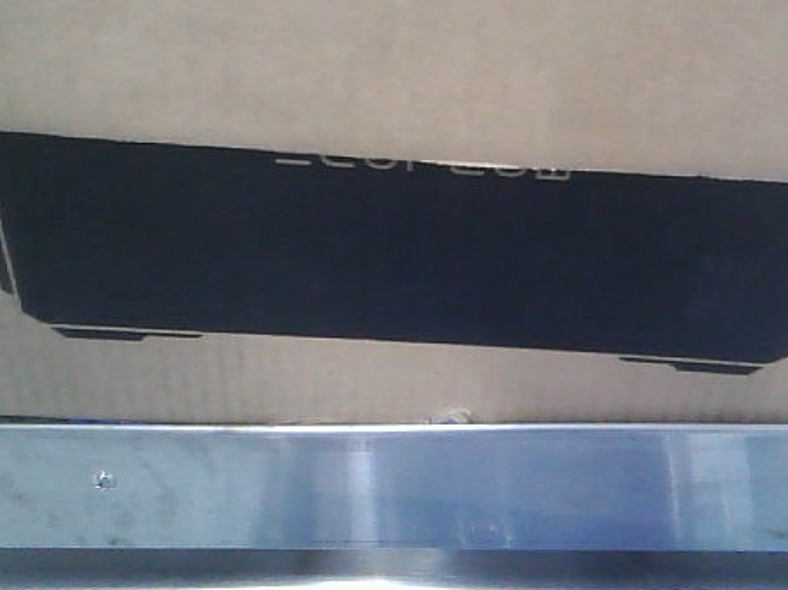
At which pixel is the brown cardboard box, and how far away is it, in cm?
(187, 150), 24.2 cm
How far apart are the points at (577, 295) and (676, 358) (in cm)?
4.3
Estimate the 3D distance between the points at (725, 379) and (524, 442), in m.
0.071
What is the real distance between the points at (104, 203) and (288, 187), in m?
0.054
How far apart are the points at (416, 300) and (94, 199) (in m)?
0.099
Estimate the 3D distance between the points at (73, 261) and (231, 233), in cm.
5.0
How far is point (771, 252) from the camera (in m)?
0.261
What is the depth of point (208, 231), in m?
0.256
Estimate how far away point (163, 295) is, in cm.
26.9
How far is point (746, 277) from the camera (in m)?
0.266
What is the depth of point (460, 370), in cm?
28.5
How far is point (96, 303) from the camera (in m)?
0.271
